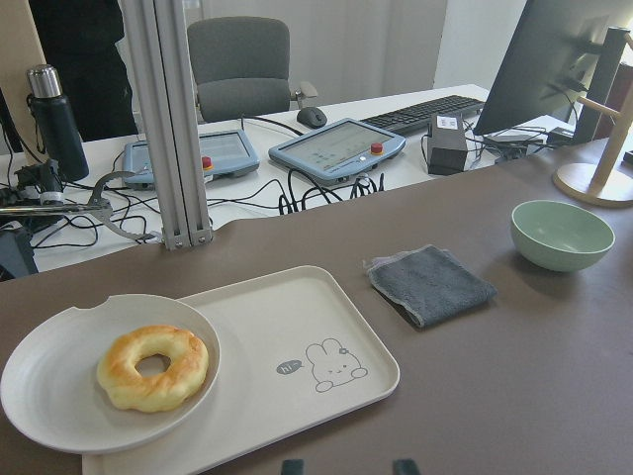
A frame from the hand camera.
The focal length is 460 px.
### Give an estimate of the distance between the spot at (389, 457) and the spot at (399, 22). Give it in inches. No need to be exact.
~94 in

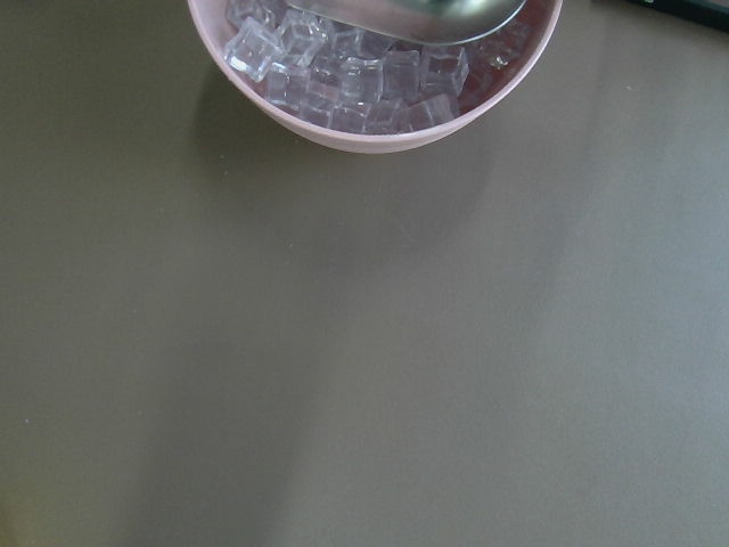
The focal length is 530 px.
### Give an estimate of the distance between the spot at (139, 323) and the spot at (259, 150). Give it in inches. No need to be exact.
~5 in

